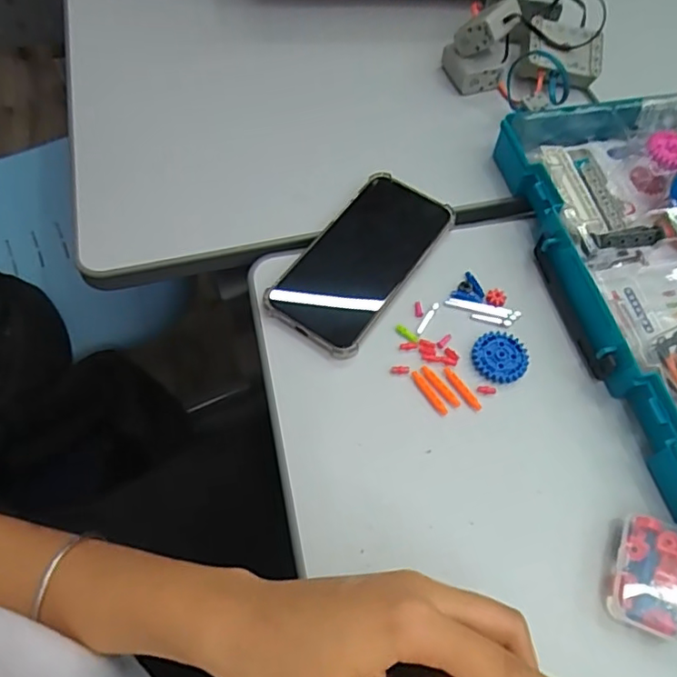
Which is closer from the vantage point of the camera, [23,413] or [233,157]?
[23,413]

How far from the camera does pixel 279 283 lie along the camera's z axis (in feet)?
1.435

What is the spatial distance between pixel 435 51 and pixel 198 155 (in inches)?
16.19

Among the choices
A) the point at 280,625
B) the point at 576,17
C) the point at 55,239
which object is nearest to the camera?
the point at 280,625

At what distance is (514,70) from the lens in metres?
0.549

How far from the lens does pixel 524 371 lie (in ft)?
1.342

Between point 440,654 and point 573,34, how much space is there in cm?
58.3

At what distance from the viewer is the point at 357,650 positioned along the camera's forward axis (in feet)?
0.765

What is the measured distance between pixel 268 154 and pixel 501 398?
0.563m

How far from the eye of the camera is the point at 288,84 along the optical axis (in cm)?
68.4

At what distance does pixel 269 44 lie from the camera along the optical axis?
0.624 m

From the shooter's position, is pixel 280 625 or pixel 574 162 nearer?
pixel 280 625

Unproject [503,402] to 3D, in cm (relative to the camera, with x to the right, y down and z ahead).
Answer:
(11.7, 4.5, 39.9)

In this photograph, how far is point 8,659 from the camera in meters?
0.244

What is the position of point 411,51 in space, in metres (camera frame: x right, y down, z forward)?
(0.078, -0.308, 0.602)

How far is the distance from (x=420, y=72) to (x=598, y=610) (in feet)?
1.783

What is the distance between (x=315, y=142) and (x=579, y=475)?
58.3cm

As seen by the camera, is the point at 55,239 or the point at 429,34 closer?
the point at 429,34

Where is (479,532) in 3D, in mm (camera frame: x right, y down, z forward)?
(89, 122, 359)

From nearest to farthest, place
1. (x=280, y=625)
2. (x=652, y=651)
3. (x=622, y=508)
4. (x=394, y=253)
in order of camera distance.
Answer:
(x=280, y=625) → (x=652, y=651) → (x=622, y=508) → (x=394, y=253)

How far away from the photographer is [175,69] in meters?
0.718

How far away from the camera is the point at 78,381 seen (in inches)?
26.41

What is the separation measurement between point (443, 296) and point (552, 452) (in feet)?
0.462
